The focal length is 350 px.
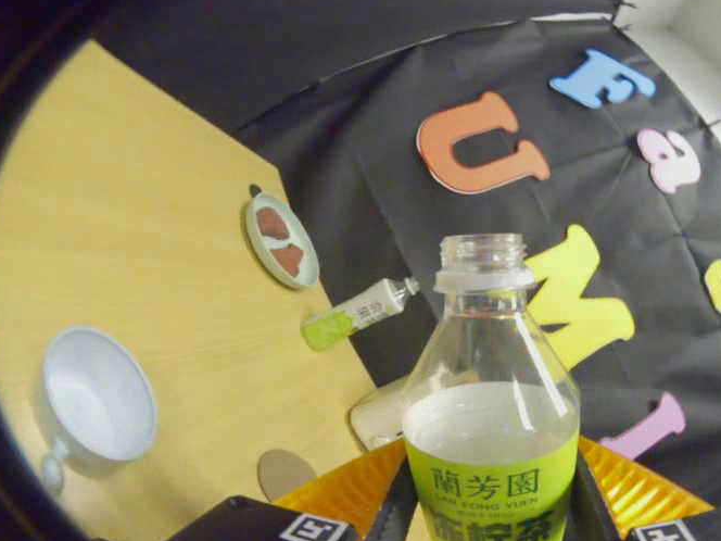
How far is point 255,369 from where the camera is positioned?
45.7cm

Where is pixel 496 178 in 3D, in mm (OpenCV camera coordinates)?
(307, -258, 766)

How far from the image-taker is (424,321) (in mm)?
764

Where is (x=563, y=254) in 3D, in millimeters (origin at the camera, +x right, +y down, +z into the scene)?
(466, -50, 719)

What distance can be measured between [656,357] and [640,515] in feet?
2.934

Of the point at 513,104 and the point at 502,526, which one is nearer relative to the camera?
the point at 502,526

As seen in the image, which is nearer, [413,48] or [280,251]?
[280,251]

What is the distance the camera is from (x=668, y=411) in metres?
0.579

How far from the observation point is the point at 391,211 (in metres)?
0.802

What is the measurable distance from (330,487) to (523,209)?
803mm

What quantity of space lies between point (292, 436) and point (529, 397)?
1.414 ft

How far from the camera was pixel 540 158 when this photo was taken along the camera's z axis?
0.751m

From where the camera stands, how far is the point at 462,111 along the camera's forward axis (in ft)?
2.609

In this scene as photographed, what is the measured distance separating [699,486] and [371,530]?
4.018 ft

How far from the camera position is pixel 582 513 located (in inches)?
2.80

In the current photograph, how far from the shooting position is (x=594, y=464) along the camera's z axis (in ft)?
0.276

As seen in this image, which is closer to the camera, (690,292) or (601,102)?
(690,292)
